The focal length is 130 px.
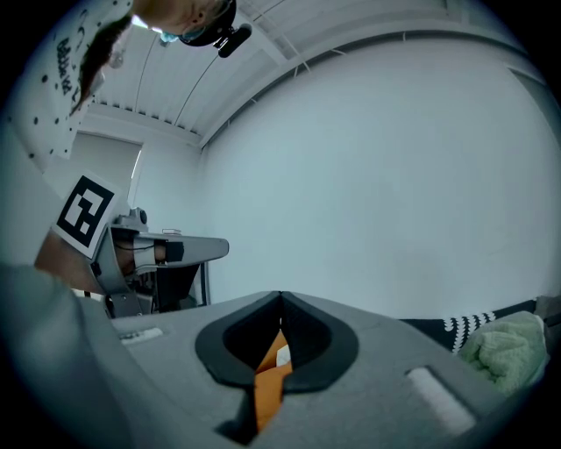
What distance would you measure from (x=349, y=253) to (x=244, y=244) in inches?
30.46

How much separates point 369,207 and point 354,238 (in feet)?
0.536

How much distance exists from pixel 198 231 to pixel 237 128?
1.466 meters

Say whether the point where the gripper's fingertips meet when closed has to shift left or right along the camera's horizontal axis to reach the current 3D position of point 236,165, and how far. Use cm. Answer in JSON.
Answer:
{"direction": "left", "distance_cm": 45.7}

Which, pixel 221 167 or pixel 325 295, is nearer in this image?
pixel 325 295

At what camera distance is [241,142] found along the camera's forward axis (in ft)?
4.079

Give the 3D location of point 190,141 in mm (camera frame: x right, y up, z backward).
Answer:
(-1484, 1370, -1693)

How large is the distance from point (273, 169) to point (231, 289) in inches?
43.84

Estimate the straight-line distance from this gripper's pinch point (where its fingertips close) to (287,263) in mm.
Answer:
707

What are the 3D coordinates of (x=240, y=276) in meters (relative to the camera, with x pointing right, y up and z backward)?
(-0.349, -0.435, -1.059)

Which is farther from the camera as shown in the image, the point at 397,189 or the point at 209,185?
the point at 209,185

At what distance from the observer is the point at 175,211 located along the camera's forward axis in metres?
1.616

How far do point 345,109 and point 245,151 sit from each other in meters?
0.934

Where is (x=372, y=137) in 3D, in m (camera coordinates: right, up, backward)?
(0.474, 0.459, -0.531)

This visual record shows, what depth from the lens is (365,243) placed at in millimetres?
546

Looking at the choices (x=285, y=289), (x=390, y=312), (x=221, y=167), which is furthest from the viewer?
(x=221, y=167)

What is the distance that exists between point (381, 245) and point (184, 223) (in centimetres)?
223.2

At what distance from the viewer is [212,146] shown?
5.722 ft

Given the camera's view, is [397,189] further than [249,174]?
No

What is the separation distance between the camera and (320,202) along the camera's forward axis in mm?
699

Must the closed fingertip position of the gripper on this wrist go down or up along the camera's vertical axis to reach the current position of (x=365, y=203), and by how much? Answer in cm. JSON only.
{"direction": "up", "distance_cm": 15.5}

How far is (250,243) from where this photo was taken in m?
1.008

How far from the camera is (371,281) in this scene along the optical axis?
1.671 feet

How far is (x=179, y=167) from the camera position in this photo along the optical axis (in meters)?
1.648

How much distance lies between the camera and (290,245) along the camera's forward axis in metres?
0.790

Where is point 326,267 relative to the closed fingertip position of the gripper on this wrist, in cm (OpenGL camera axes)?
(23.8, -16.1, -54.1)

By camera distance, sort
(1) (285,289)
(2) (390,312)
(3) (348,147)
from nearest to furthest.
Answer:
(2) (390,312)
(3) (348,147)
(1) (285,289)
